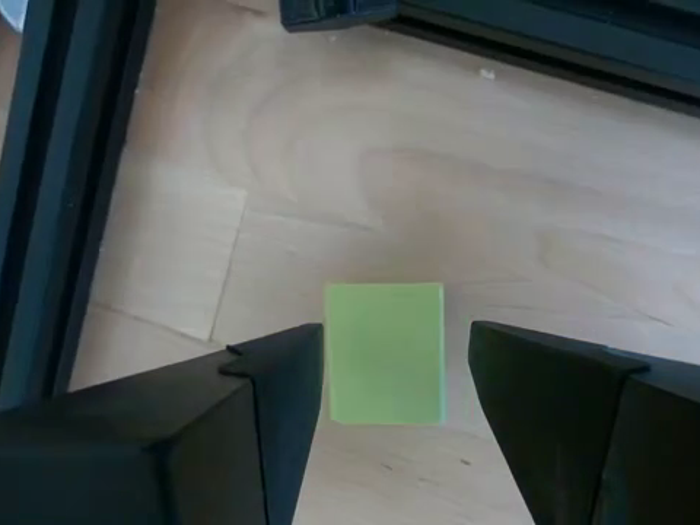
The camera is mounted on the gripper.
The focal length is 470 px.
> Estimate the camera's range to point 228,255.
13.6 cm
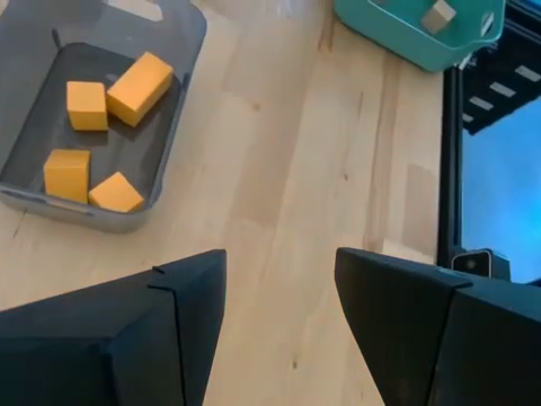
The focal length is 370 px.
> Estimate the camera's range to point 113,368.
3.9 cm
